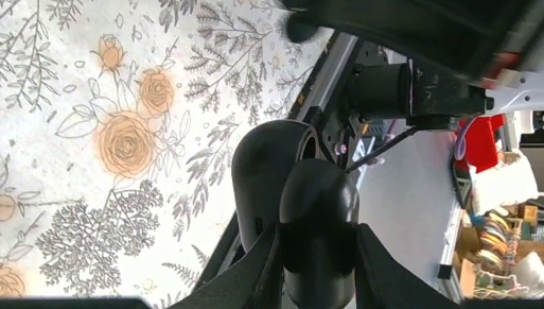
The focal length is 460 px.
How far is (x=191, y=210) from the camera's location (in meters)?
0.336

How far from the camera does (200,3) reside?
34.6 centimetres

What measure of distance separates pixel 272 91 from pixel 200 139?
3.89 inches

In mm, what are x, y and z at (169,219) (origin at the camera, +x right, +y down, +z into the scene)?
(-69, 44, 320)

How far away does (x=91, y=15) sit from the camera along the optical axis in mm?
278

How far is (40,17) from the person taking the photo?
0.255 m

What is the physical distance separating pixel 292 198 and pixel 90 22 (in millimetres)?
204

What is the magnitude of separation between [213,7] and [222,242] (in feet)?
0.590

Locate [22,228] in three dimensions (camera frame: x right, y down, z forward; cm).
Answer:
(-12.5, 3.8, 24.6)

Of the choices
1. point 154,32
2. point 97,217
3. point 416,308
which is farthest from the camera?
point 154,32

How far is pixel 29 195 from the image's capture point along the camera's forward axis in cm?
24.8

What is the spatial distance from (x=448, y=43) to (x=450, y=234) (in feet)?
2.535

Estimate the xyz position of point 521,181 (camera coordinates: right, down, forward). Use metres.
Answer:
(1.825, 0.192, 3.132)

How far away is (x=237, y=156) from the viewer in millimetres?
146

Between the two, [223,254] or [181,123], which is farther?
[223,254]

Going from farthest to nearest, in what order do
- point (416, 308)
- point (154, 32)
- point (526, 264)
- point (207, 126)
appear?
1. point (526, 264)
2. point (207, 126)
3. point (154, 32)
4. point (416, 308)

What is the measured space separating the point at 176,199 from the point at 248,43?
146mm

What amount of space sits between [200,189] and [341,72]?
235 mm

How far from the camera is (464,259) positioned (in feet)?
9.705

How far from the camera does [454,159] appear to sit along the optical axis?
0.893m

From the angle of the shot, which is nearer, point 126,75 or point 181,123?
point 126,75

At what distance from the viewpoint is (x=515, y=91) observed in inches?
16.48

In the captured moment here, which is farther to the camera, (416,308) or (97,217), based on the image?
(97,217)
